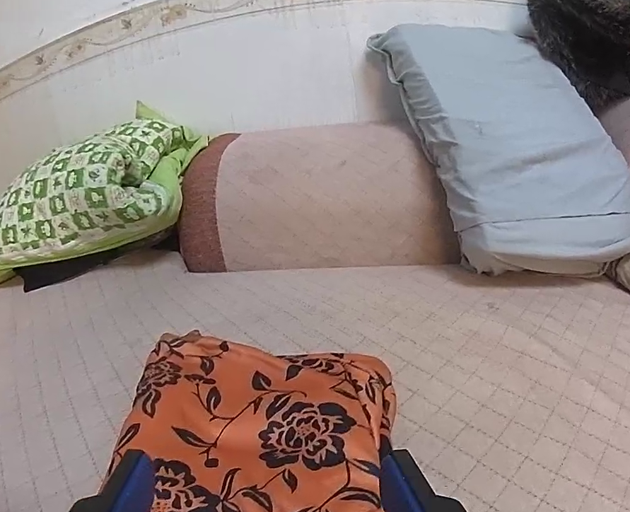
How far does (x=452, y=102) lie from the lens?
26.97 inches

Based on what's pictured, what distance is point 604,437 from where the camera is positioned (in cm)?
33.5

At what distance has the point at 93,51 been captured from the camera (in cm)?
98.2

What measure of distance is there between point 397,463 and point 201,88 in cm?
107.0

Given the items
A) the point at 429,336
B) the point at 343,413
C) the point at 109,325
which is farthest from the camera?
the point at 109,325

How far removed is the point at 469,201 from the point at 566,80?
0.46 meters

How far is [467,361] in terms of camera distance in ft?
1.57

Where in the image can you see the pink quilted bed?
(537,377)

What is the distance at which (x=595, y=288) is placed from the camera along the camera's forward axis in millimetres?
607

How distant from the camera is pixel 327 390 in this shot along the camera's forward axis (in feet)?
1.12

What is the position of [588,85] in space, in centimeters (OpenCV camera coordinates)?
(59.6, -39.8, 76.4)

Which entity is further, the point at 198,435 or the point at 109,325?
the point at 109,325

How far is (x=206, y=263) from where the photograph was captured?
2.660ft

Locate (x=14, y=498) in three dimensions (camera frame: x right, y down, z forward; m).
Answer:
(-0.288, 0.223, 0.297)

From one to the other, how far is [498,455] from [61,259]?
0.79 meters

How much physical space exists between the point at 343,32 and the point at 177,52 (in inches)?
15.85

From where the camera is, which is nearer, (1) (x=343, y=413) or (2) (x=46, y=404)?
(1) (x=343, y=413)

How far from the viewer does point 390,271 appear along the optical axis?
717 millimetres
